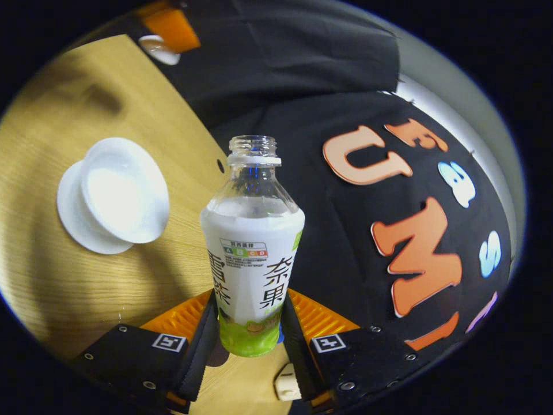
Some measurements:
- Where along the depth axis is pixel (x=379, y=304), counting from the camera?
- Estimated at 388 mm.
- What depth would a depth sensor at the camera report for pixel (x=207, y=125)?
- 586 mm, roughly.
- From the camera's point of view, is pixel (x=314, y=284) or pixel (x=215, y=206) farther away?
- Pixel (x=314, y=284) is more distant.
- So how far away from us is pixel (x=218, y=236) in this picture?
- About 79 mm from the camera.
- What's the distance to pixel (x=203, y=116) from the camera position?
- Pixel (x=203, y=116) sits about 580 mm away.
- How far is pixel (x=379, y=304) located from pixel (x=215, y=206)?
- 535 mm or so.
- Report the depth value at pixel (x=328, y=249).
- Pixel (x=328, y=249) sits about 494 mm away.
